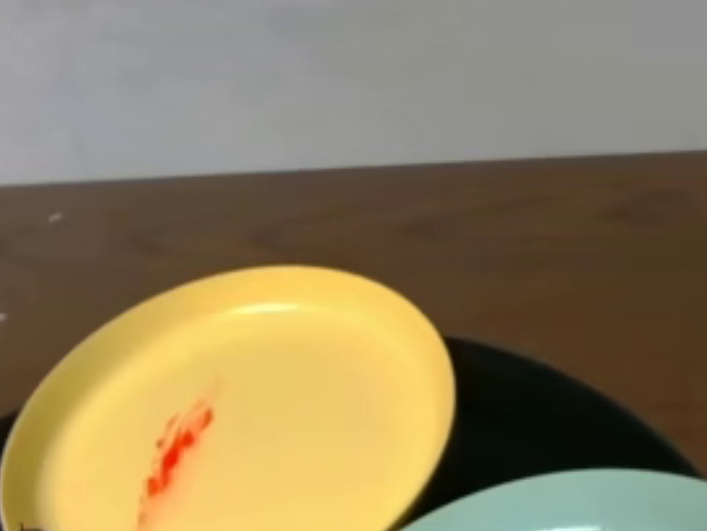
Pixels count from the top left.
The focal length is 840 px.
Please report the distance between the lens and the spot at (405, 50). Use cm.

approximately 57.8 cm

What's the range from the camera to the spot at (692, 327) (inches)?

approximately 15.8 in

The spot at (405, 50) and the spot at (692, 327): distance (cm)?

approximately 28.3 cm

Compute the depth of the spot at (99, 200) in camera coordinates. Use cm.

approximately 66.2 cm

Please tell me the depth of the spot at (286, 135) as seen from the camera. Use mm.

approximately 633 mm

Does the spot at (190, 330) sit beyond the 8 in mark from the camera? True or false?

true

